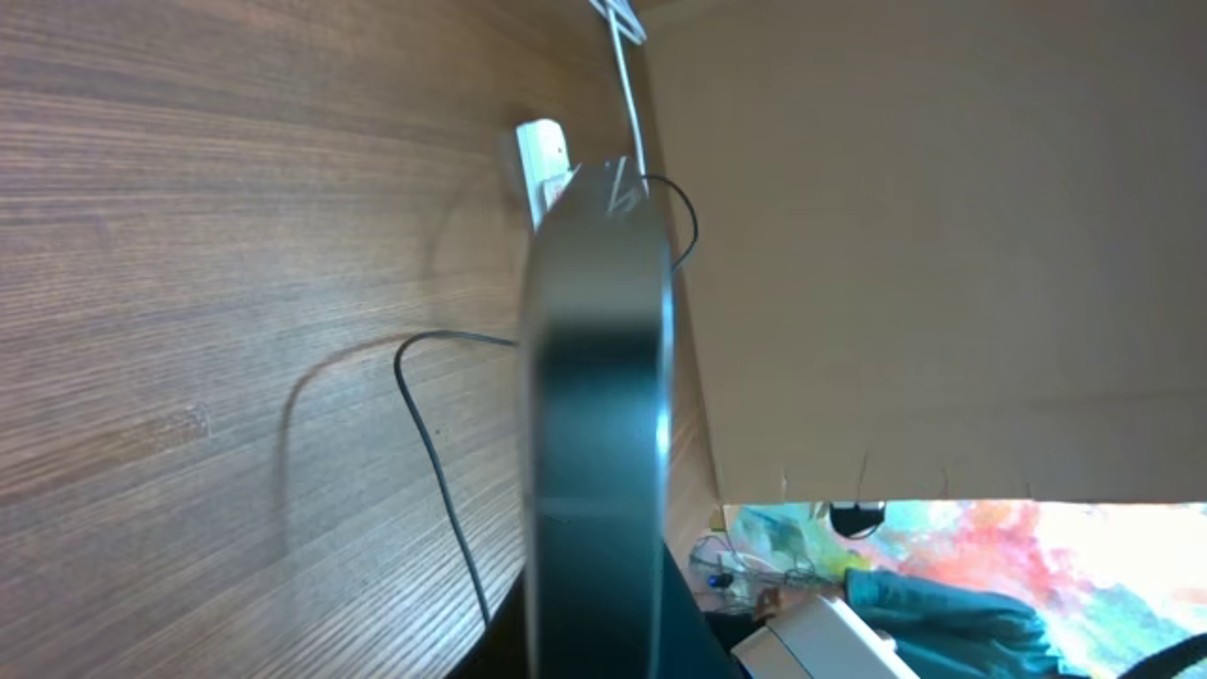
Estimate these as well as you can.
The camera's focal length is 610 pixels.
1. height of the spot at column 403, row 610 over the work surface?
approx. 0.000 metres
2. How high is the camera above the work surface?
approx. 0.307 metres
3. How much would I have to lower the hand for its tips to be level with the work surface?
approx. 0.260 metres
